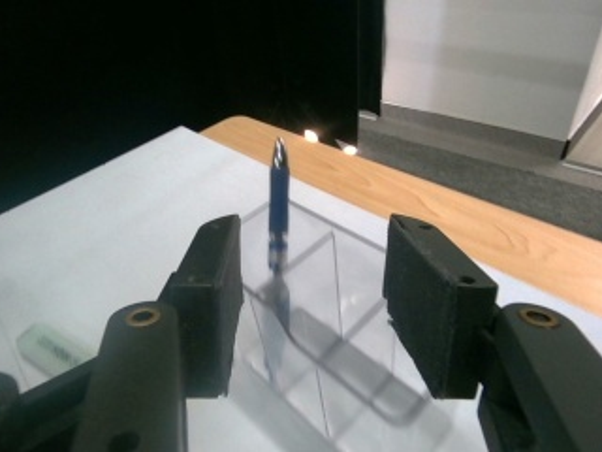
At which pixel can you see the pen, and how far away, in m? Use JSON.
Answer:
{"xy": [279, 202], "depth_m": 0.229}

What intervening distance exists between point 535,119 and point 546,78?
14.9cm

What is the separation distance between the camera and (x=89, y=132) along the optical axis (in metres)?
1.12

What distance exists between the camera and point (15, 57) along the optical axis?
0.92 metres

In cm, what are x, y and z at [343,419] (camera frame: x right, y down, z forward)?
(1.9, 8.8, 18.8)

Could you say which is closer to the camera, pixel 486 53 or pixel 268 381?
pixel 268 381

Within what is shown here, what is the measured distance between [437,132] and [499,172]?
0.35 meters

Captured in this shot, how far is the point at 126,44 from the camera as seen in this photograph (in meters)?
1.09

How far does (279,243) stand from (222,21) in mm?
1245

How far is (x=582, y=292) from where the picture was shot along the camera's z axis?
315 mm

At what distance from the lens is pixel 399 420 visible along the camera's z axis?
152 millimetres

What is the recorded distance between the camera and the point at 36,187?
3.514 ft

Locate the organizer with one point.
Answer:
(350, 326)

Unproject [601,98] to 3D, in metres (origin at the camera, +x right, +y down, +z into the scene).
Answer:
(1.152, -0.489, 1.632)

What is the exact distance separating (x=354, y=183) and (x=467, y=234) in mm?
134

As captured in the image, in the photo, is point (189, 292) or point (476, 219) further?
point (476, 219)

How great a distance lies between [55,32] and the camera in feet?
3.15

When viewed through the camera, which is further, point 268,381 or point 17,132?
point 17,132

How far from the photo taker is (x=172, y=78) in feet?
4.04
